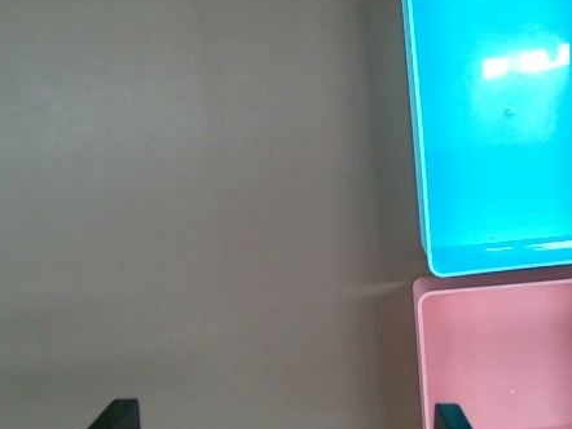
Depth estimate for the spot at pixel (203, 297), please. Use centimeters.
61.5 cm
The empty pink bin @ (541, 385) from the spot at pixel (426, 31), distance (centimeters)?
44.3 cm
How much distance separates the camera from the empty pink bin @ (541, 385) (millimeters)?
580 mm
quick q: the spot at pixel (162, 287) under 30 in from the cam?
Yep
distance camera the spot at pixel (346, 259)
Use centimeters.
59.2 cm
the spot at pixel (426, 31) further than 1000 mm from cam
Nope
